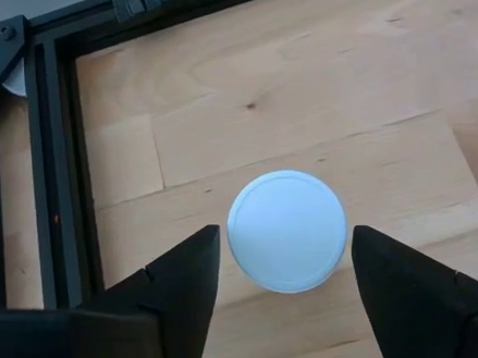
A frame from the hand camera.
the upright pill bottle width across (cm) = 3.5
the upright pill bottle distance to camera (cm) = 10.4
